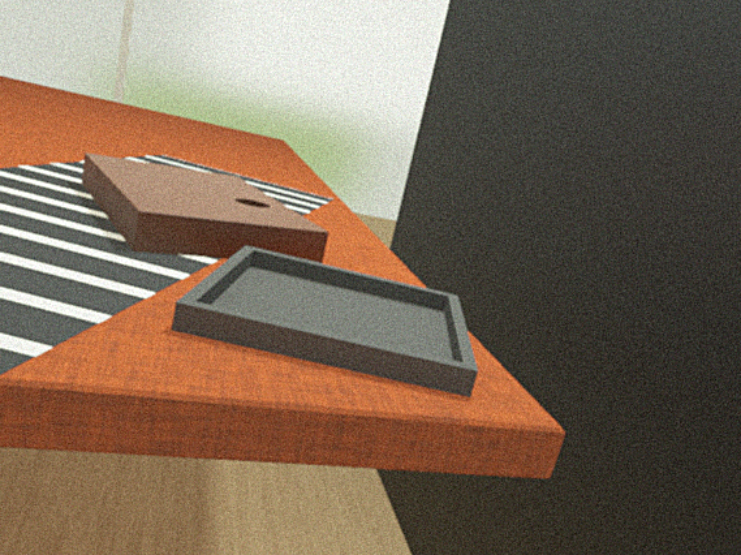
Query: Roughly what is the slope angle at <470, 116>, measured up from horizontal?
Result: 90°
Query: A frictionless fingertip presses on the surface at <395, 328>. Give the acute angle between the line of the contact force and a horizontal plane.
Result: 90°
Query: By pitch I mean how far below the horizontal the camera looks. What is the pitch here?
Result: 14°
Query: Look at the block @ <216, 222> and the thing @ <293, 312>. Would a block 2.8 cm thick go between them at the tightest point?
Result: no
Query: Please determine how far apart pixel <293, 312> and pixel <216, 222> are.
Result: 11.5 cm
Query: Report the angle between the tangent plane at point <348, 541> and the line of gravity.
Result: 90°
